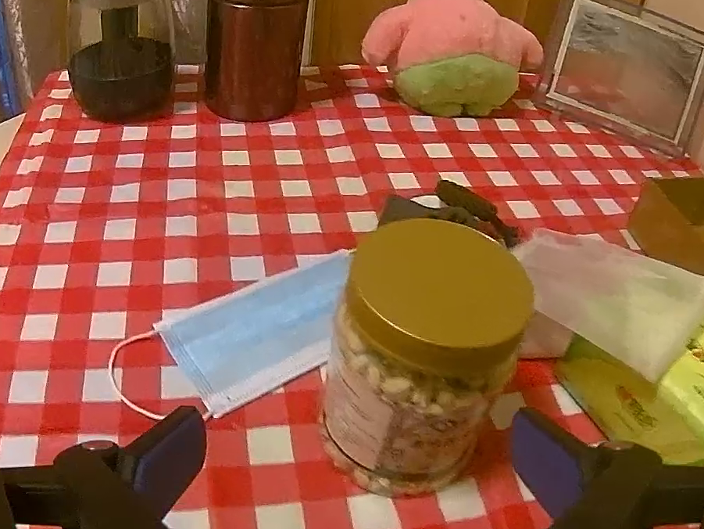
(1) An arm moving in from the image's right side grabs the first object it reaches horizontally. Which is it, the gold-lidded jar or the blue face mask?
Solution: the gold-lidded jar
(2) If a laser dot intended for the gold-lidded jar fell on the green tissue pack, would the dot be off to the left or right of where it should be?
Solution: right
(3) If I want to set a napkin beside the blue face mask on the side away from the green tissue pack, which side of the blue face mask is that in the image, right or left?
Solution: left
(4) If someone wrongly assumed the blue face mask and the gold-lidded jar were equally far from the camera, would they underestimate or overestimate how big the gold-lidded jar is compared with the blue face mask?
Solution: overestimate
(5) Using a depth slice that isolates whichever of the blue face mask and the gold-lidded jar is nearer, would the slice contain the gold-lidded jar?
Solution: yes
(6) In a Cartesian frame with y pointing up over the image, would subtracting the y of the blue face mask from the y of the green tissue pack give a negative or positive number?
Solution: negative
